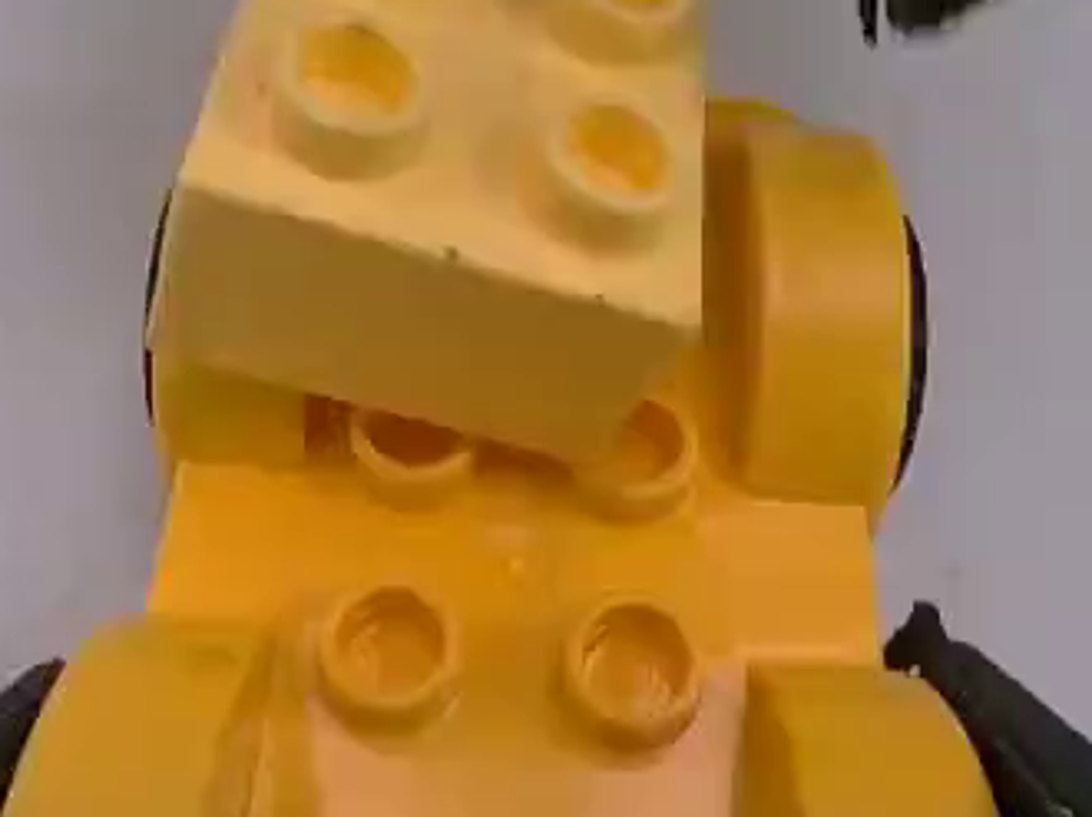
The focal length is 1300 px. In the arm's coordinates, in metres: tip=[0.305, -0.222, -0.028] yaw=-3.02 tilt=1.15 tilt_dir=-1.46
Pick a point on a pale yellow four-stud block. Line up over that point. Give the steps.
Pale yellow four-stud block: pixel (455, 127)
Spot straight below the gripper: (498, 723)
Offset right in the image ≈ -0.003 m
Offset up in the image ≈ 0.025 m
Image right, in the arm's axes = (cos(yaw), sin(yaw)) = (cos(-3.02), sin(-3.02)) = (-0.993, -0.121)
Image up, in the arm's axes = (-sin(yaw), cos(yaw)) = (0.121, -0.993)
Move = offset right · image right + offset up · image up = -0.003 · (-0.993, -0.121) + 0.025 · (0.121, -0.993) = (0.006, -0.024) m
New position = tip + move = (0.305, -0.222) + (0.006, -0.024) = (0.311, -0.246) m
Distance to move = √(0.006² + (-0.024)²) = 0.025 m
Lined up before moving (within 0.02 m)? 0.025 ≥ 0.02, so no
